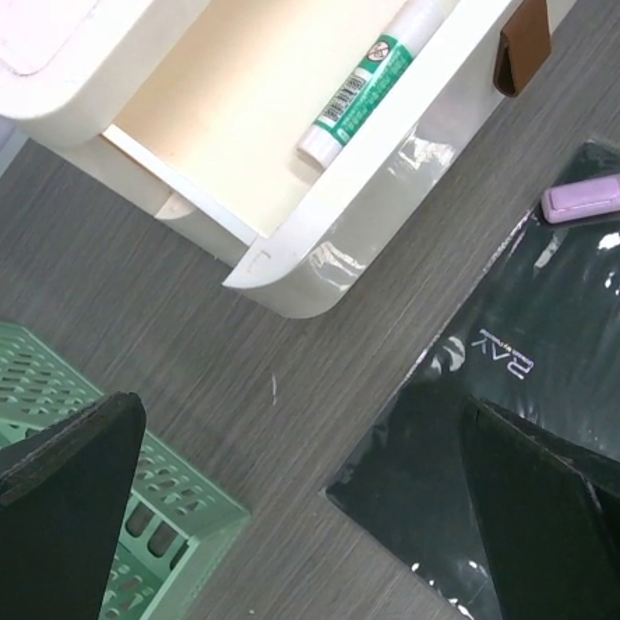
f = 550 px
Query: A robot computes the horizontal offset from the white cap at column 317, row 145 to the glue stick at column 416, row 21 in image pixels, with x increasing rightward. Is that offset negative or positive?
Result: Positive
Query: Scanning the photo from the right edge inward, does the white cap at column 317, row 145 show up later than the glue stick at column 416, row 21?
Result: Yes
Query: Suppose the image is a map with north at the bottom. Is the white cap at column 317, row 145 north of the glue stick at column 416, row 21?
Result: Yes
